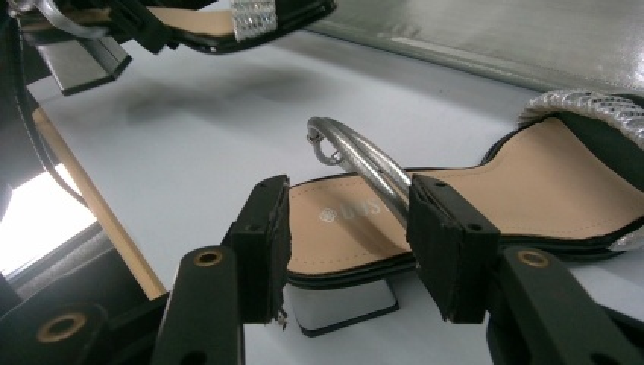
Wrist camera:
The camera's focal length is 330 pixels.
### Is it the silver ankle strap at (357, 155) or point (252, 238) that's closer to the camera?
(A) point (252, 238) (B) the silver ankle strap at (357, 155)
(A) point (252, 238)

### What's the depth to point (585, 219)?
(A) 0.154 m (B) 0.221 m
(A) 0.154 m

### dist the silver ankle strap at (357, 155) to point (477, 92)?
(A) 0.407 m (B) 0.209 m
(B) 0.209 m

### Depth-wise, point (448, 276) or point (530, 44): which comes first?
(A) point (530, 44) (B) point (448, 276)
(B) point (448, 276)

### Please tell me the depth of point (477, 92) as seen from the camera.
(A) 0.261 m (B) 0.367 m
(A) 0.261 m

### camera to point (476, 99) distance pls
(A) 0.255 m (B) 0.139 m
(A) 0.255 m

